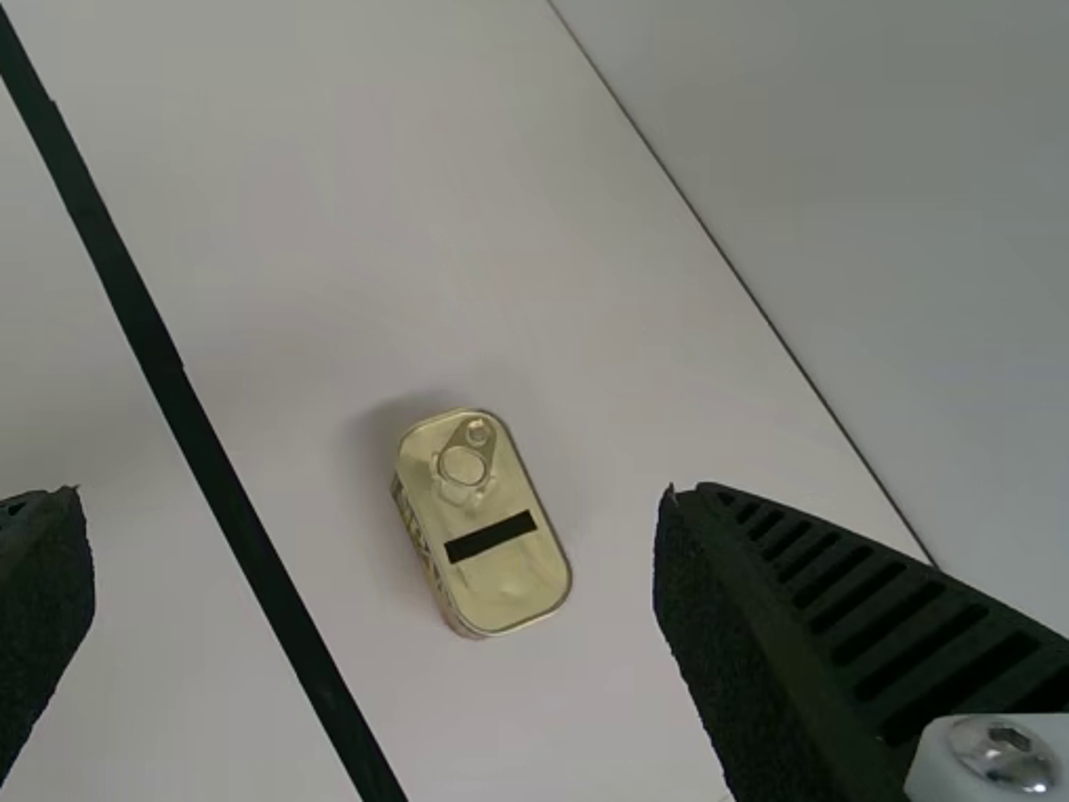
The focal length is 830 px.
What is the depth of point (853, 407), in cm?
44.5
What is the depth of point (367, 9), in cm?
50.2
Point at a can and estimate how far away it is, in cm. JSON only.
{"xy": [495, 563], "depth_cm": 36.4}
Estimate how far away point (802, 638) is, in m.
0.080
